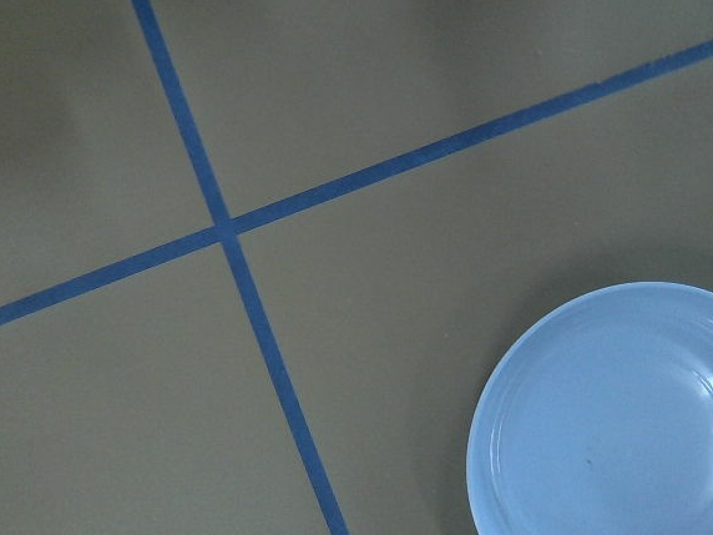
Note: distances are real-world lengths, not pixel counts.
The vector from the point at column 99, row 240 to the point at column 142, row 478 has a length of 5.5 in.
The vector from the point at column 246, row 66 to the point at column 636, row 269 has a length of 10.1 in.
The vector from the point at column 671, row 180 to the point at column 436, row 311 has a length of 6.2 in.
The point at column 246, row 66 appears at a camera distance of 13.2 in.
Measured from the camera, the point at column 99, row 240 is 13.2 in away.
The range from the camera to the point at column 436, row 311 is 13.2 in.
